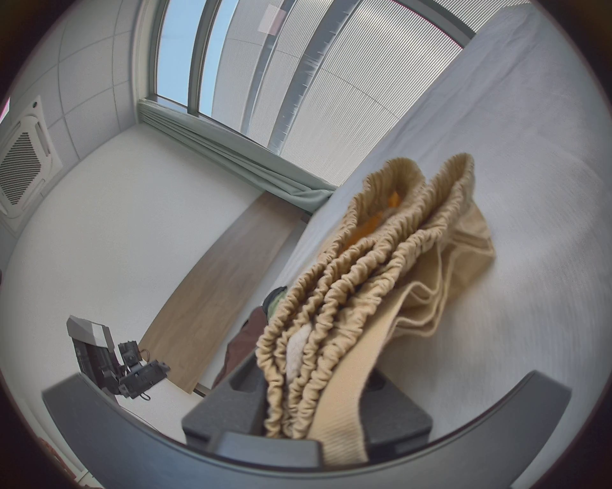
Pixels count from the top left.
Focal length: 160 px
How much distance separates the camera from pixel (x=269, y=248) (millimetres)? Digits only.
1128
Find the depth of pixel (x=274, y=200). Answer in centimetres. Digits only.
133.6
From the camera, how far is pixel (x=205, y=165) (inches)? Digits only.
50.0
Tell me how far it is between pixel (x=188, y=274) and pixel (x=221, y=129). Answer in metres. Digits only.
1.116
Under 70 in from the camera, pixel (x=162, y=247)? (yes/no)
Yes
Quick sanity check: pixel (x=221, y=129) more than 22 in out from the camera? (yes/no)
Yes
